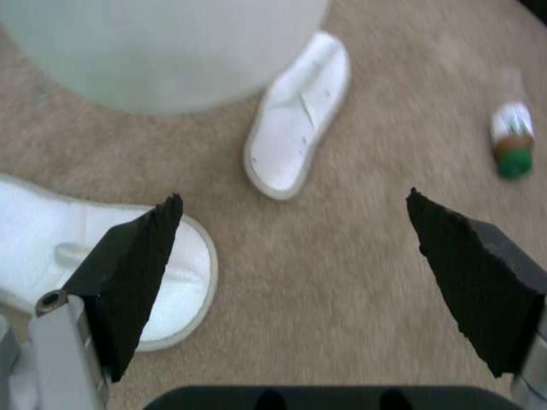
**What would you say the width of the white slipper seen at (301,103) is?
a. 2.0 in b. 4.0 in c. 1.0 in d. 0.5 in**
b

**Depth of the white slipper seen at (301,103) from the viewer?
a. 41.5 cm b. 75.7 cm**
a

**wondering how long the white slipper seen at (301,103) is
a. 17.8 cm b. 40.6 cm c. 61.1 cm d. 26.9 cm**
d

